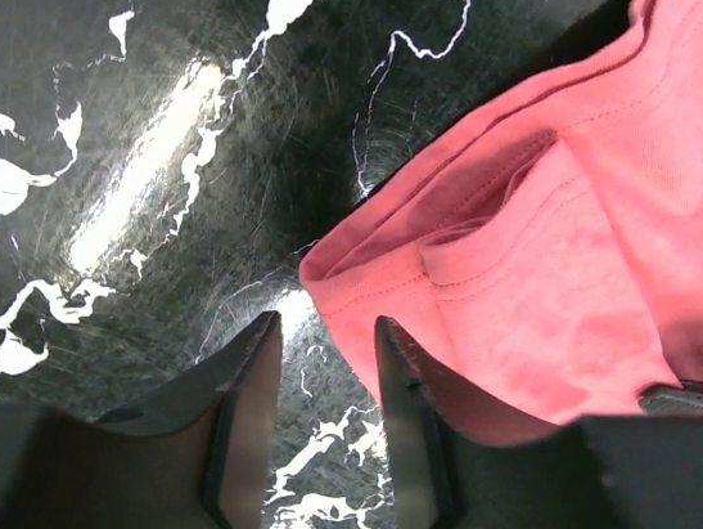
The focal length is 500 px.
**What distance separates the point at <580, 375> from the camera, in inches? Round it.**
8 in.

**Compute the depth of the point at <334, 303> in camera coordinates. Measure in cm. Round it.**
17 cm, roughly.

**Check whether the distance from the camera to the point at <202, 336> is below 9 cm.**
No.

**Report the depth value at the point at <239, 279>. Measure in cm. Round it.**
Roughly 17 cm.

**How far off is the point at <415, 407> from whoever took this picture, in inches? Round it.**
3 in.

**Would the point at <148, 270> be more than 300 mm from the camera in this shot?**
No.

